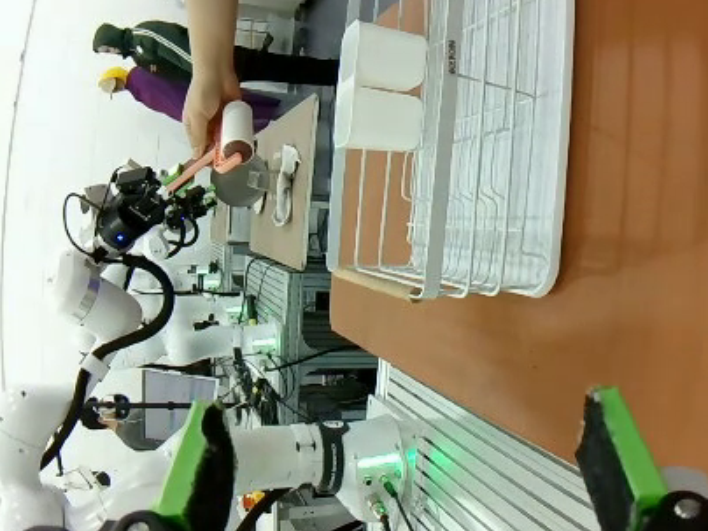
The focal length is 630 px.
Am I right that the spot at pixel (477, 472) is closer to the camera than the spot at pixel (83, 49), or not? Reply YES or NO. YES.
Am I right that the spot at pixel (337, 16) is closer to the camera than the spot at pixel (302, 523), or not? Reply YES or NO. NO.
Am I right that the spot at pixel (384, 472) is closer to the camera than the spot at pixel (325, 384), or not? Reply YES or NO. YES.
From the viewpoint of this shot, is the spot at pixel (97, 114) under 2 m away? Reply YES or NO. NO.
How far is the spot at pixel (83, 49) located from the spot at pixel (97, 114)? 0.38 m.
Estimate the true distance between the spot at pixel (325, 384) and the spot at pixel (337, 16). 1.82 m.
